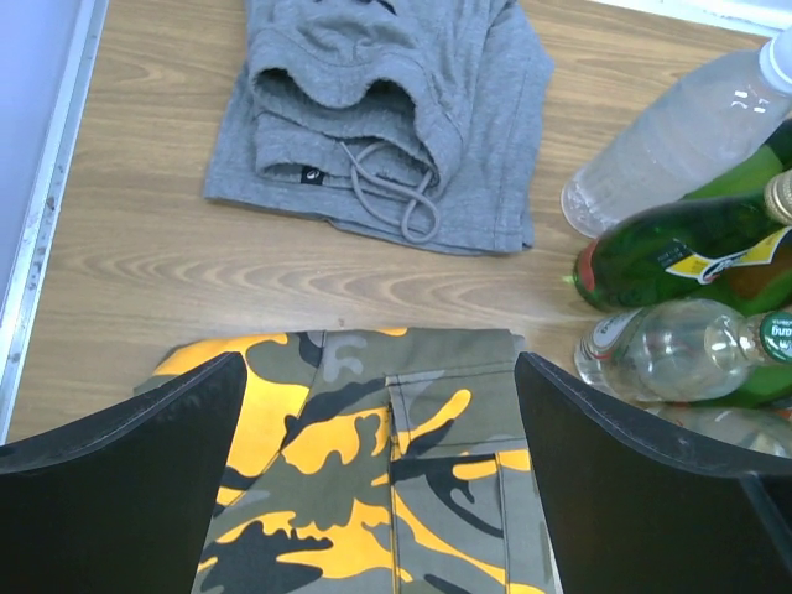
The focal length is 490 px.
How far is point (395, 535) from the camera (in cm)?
31.9
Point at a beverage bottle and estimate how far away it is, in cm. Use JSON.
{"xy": [715, 116], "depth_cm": 26.7}
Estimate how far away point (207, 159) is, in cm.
38.7
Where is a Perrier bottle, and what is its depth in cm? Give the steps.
Location: (670, 250)
Edge pixels: (676, 201), (699, 288)
Apparent size = √((699 − 676)² + (288 − 201)²) = 90 px
Physical size ≈ 5.8 cm
Distance from the camera = focal length × physical size ÷ apparent size = 490 × 5.8 ÷ 90 = 31.6 cm
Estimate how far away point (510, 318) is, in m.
0.399
